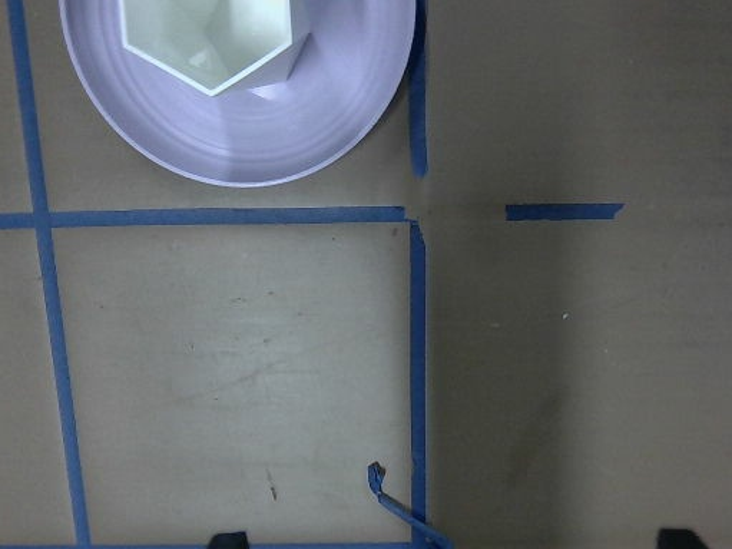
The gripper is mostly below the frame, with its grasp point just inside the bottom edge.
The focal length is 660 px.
Input: how should u move the fingers to reach the plate @ (x=278, y=132) (side, height, depth)
(Unit: centimetres)
Output: 8.9 left; 13.2 up; 25.8 forward
